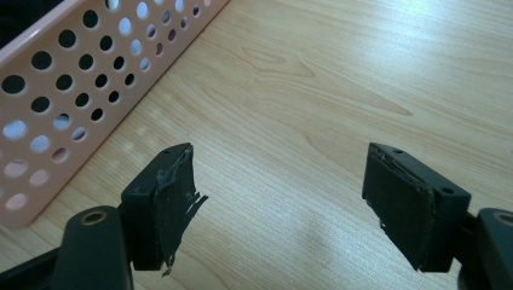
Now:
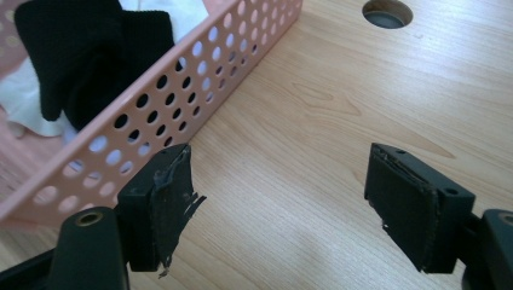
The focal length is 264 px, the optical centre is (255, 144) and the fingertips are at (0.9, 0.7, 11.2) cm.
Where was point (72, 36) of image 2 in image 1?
out of view
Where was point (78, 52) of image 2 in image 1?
out of view
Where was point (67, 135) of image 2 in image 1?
out of view
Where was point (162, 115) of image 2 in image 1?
[81, 81]
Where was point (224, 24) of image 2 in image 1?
out of view
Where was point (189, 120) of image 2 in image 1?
[121, 89]
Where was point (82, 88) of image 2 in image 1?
out of view
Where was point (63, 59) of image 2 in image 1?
out of view
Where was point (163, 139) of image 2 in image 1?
[89, 111]
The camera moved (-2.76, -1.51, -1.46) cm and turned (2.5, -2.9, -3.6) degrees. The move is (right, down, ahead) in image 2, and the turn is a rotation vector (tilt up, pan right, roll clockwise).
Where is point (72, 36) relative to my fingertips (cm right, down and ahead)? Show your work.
Match in image 1: out of view, so can't triangulate
Depth by eye ≈ 18.2 cm
Right of the camera ≈ -12.8 cm
Down from the camera ≈ -7.5 cm
From the fingertips = (right, down, depth) − fingertips = (-12.8, -7.5, 18.2) − (0.9, 0.7, 11.2) = (-13.7, -8.2, 7.0) cm
Between the fingers? no
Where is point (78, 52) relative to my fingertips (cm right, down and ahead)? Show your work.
Match in image 1: out of view, so can't triangulate
Depth by eye ≈ 17.6 cm
Right of the camera ≈ -12.0 cm
Down from the camera ≈ -6.2 cm
From the fingertips = (right, down, depth) − fingertips = (-12.0, -6.2, 17.6) − (0.9, 0.7, 11.2) = (-12.9, -6.9, 6.4) cm
Between the fingers? no
